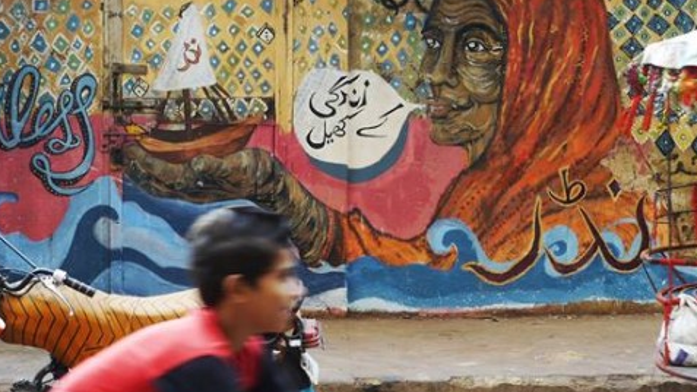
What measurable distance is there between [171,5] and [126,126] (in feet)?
3.12

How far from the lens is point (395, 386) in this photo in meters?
8.07

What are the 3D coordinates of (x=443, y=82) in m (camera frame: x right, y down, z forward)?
(0.70, -0.84, 9.95)

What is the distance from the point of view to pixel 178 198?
32.8 feet

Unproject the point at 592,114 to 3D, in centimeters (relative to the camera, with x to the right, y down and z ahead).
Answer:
(181, -60, 991)

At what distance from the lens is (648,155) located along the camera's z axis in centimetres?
994

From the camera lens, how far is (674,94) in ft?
25.5

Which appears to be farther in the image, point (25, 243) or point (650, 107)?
point (25, 243)

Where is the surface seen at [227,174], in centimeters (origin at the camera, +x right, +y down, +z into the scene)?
(-89, -16, 1001)

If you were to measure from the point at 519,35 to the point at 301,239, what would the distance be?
221cm

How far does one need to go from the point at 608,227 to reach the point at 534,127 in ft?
3.04

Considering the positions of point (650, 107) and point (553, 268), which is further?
point (553, 268)

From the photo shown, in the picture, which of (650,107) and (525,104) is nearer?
(650,107)

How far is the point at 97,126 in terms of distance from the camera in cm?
1001

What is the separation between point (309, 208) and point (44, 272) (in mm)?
3556

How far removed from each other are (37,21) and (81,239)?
1.63 meters

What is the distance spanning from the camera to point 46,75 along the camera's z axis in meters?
10.0

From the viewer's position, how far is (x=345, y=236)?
395 inches

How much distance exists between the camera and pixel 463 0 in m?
9.91

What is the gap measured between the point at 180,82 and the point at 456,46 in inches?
80.7

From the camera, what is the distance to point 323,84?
9.99 meters
